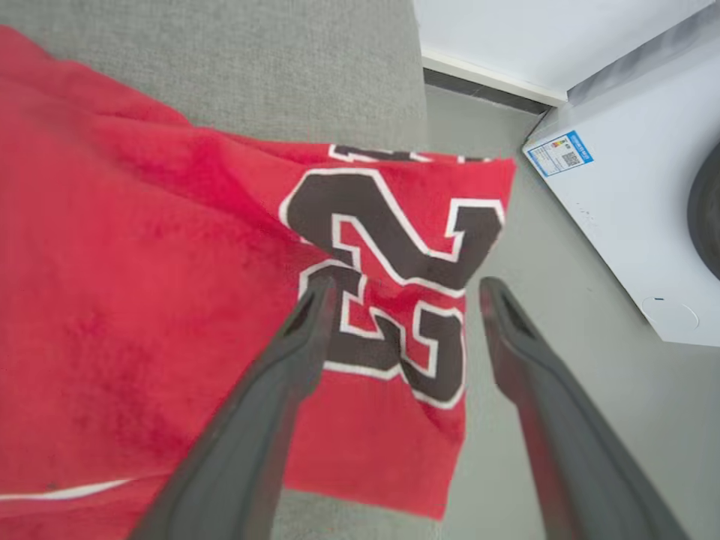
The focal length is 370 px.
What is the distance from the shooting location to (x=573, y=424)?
59 mm

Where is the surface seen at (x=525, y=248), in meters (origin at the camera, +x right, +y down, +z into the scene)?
(0.290, -0.038, 0.615)

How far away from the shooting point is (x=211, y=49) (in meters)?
0.18

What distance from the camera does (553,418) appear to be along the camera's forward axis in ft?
0.20

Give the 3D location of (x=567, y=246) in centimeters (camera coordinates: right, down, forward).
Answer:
(38.5, -4.4, 64.1)

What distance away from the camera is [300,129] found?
7.69 inches

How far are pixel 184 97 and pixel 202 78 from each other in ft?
0.04

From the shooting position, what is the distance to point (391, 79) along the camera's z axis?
9.11 inches

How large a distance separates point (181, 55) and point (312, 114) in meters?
0.06

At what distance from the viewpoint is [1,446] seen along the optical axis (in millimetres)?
131

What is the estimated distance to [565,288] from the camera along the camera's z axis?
628 mm

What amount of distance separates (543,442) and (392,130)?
0.660 feet

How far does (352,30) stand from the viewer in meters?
0.22

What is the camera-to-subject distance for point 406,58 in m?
0.24

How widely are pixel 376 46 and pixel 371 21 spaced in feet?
0.06

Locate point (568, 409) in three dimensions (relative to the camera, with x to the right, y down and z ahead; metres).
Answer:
(0.037, 0.025, 0.062)

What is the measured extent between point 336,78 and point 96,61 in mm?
112

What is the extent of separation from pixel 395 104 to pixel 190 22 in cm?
11.6
